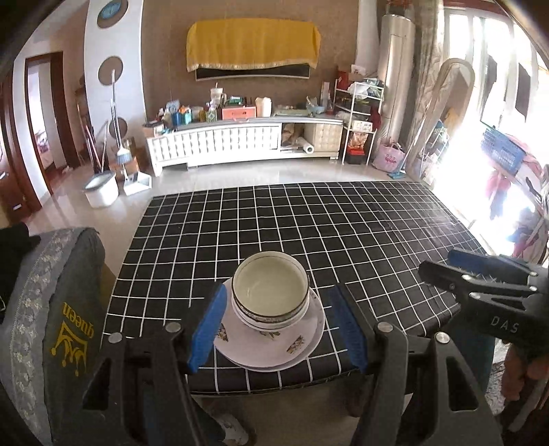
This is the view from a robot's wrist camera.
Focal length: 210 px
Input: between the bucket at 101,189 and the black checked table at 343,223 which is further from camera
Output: Farther: the bucket
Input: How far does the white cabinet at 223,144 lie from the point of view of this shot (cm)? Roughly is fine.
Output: 164 centimeters, roughly.
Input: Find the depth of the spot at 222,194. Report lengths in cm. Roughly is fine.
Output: 65 centimeters, roughly.
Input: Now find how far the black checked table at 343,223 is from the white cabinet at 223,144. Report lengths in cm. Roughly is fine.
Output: approx 144 centimeters
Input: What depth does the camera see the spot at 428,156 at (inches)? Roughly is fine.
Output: Maybe 81 inches.
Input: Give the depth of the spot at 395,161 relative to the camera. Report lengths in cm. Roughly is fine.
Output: The depth is 179 centimeters.
